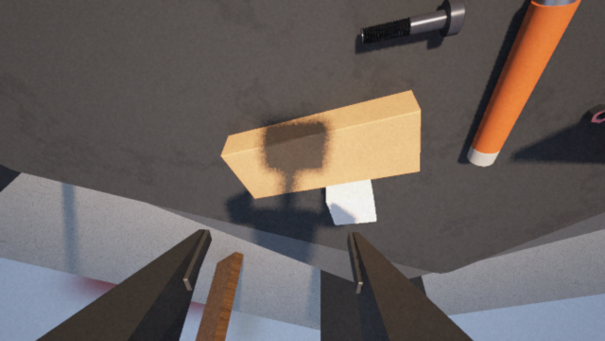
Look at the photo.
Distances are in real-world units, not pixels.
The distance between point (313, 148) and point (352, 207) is 59 millimetres.
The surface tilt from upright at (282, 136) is 1°.
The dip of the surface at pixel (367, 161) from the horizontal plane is 0°.
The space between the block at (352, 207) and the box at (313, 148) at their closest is 4 millimetres.
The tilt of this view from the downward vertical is 48°.
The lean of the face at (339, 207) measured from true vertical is 90°.
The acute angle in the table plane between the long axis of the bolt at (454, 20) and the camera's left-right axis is 13°.
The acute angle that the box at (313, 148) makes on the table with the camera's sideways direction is 19°.
